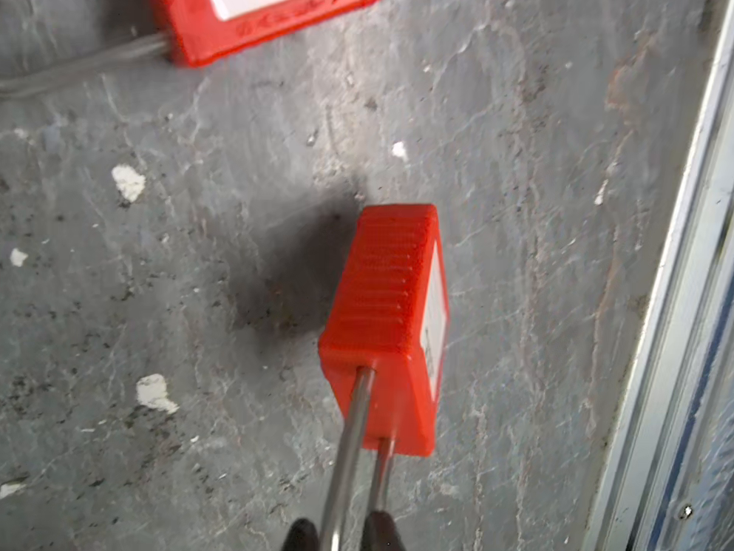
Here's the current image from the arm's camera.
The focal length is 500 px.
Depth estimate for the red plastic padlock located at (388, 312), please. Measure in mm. 103
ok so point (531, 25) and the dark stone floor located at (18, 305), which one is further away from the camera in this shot point (531, 25)
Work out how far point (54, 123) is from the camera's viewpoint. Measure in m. 0.099
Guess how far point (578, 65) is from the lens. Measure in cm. 16.4
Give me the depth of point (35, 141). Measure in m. 0.098
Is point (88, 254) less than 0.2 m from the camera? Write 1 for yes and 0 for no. 1
